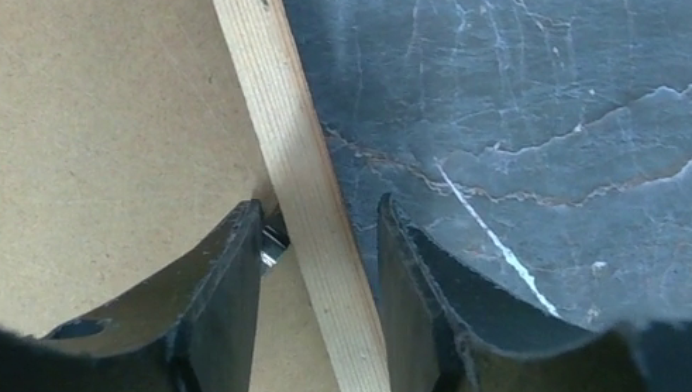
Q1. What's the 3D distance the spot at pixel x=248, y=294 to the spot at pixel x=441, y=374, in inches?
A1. The distance is about 2.3 in.

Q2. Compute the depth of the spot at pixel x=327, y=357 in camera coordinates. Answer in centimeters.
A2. Roughly 16.6 cm from the viewpoint.

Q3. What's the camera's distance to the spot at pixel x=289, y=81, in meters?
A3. Roughly 0.138 m.

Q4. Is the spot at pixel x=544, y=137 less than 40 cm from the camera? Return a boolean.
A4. true

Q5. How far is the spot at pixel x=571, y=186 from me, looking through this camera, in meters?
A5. I'd estimate 0.168 m.

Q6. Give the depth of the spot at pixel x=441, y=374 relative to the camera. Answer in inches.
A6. Close to 2.8 in.

